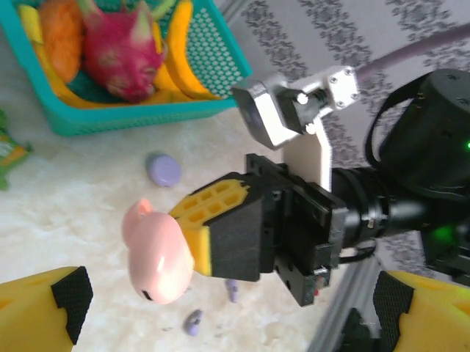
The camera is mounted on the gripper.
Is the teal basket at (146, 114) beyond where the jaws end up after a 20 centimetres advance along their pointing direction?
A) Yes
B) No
A)
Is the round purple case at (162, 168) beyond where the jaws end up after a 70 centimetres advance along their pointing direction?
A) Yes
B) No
B)
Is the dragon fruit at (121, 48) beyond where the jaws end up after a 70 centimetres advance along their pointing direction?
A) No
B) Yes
A)
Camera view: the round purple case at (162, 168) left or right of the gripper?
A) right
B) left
B)
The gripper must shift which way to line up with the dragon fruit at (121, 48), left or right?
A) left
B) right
A)
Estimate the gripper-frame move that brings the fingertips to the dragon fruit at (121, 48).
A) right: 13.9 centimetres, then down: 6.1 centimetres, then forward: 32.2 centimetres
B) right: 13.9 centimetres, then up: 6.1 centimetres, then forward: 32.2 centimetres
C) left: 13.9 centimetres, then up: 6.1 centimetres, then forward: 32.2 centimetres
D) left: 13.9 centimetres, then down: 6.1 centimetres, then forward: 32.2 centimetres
C)
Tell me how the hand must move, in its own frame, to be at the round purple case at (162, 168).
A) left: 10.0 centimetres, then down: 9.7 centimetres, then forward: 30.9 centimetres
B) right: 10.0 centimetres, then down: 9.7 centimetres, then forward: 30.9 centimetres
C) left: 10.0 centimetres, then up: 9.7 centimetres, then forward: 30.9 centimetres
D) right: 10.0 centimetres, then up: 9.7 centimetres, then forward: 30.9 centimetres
A)
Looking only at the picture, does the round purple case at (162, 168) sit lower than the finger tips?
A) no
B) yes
A)
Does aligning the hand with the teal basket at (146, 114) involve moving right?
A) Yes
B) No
B)
